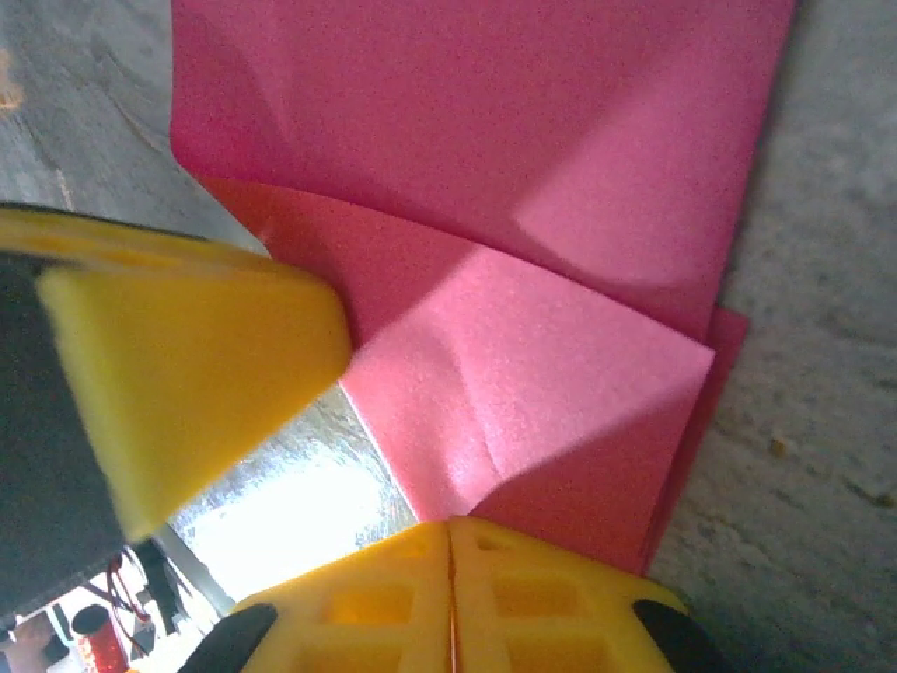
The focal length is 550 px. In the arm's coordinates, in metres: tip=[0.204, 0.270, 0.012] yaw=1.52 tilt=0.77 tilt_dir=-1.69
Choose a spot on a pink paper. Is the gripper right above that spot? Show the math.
Pink paper: at (481, 426)
Where the gripper would land: (459, 542)
Error right in the image ≈ 0.007 m
Error up in the image ≈ 0.026 m
Image right, in the arm's axes = (cos(yaw), sin(yaw)) = (cos(1.52), sin(1.52)) = (0.051, 0.999)
Image up, in the arm's axes = (-sin(yaw), cos(yaw)) = (-0.999, 0.051)
Move = error right × image right + error up × image up = 0.007 × (0.051, 0.999) + 0.026 × (-0.999, 0.051) = (-0.026, 0.008) m
Goal = tip + move = (0.204, 0.270) + (-0.026, 0.008) = (0.178, 0.278) m
Distance to move = √((-0.026)² + 0.008²) = 0.027 m
Lined up (within 0.02 m)? 0.027 ≥ 0.02, so no
